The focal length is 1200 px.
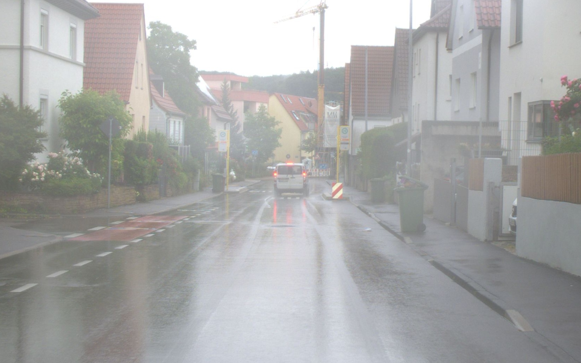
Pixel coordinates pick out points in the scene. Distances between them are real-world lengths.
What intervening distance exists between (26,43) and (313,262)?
899 inches

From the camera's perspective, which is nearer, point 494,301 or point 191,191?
point 494,301

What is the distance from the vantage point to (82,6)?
42849 millimetres

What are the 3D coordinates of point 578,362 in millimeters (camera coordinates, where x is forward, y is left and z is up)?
(9470, -2273, -1418)

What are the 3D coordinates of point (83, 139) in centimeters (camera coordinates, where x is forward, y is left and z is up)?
(4201, 721, 146)

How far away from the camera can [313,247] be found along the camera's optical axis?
2268 inches

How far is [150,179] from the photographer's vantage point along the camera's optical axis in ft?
167

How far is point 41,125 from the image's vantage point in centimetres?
3696

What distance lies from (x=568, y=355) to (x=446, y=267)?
29.3 feet

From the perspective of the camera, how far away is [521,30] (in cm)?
3321

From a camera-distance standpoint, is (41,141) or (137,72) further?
(137,72)

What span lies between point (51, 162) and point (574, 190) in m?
26.7

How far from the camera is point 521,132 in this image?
3323 centimetres

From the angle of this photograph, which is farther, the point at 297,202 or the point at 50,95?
the point at 297,202

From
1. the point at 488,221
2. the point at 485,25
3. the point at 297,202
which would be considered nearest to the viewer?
the point at 488,221

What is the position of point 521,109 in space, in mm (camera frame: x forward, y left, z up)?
(33184, -6377, 1978)

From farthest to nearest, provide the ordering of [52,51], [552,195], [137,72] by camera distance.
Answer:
[137,72]
[52,51]
[552,195]

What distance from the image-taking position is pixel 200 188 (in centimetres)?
6714

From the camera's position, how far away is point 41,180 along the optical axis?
118ft

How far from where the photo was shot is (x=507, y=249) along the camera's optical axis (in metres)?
22.0

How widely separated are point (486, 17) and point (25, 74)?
15.1 metres

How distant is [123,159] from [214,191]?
2952 cm

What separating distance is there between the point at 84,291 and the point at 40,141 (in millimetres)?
7176
